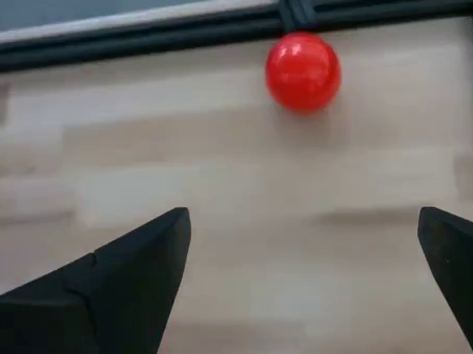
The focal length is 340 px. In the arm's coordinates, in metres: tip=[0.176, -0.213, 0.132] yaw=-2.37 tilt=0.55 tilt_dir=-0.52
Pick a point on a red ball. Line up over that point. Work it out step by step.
Red ball: at (303, 77)
Going straight down, the gripper lands at: (329, 222)
Error right in the image: about -0.015 m
Error up in the image: about 0.095 m
Image right, in the arm's axes = (cos(yaw), sin(yaw)) = (cos(-2.37), sin(-2.37)) = (-0.717, -0.697)
Image up, in the arm's axes = (-sin(yaw), cos(yaw)) = (0.697, -0.717)
Move = error right * image right + error up * image up = -0.015 * (-0.717, -0.697) + 0.095 * (0.697, -0.717) = (0.077, -0.058) m
Goal = tip + move = (0.176, -0.213) + (0.077, -0.058) = (0.253, -0.271) m
Length of the move = sqrt(0.077^2 + (-0.058)^2) = 0.096 m
Lined up before the move (within 0.02 m)? 0.096 >= 0.02, so no
